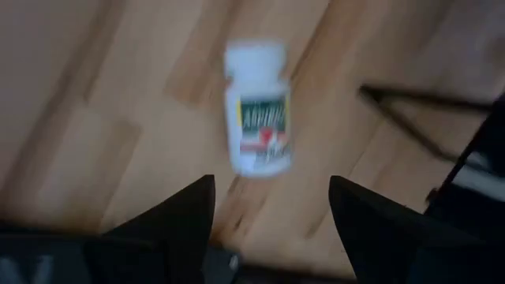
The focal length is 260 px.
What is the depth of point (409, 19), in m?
0.26
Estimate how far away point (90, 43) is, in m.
0.17
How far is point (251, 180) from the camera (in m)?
0.26
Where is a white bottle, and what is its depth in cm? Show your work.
Location: (255, 58)
Edges: (226, 109), (288, 108)
Apparent size = sqrt((288 - 226)^2 + (109 - 108)^2) = 62 px
Physical size ≈ 4.5 cm
Distance = focal length * physical size / apparent size = 260 * 4.5 / 62 = 18.9 cm
